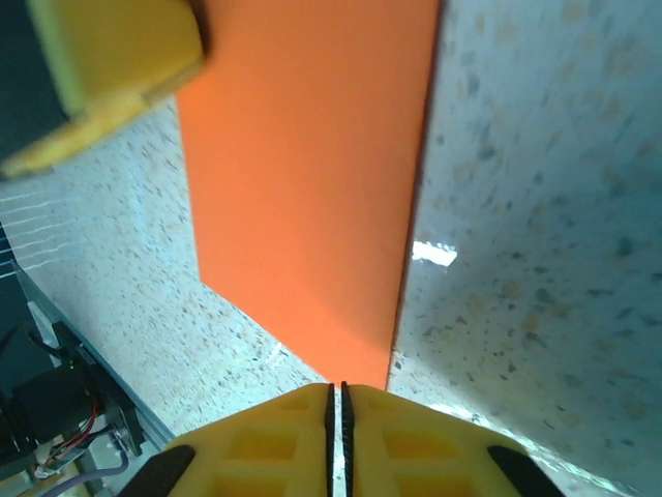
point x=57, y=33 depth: 84 mm
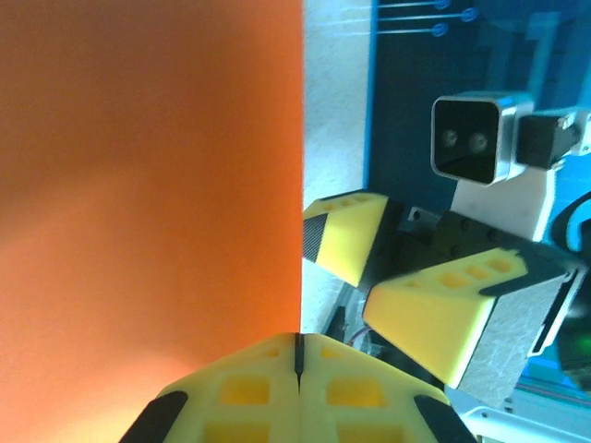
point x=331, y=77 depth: 362 mm
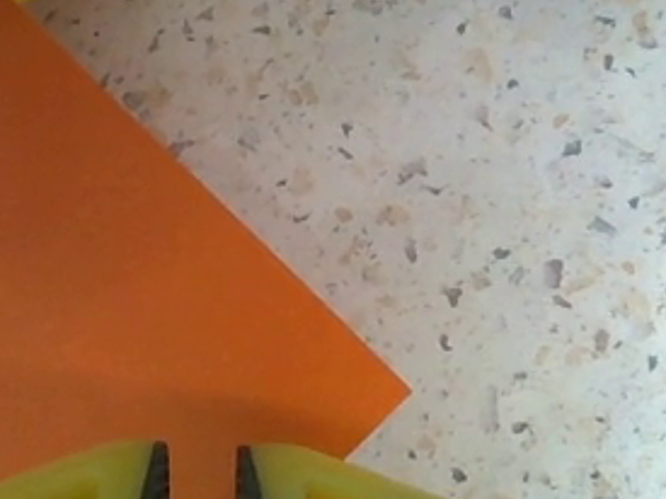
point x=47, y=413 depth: 117 mm
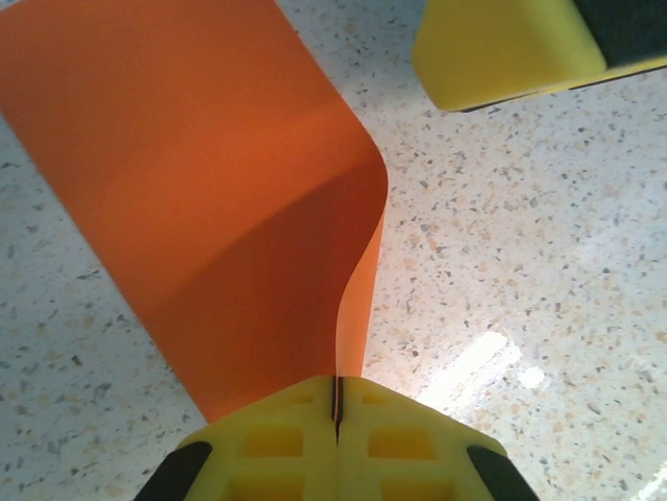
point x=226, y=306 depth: 132 mm
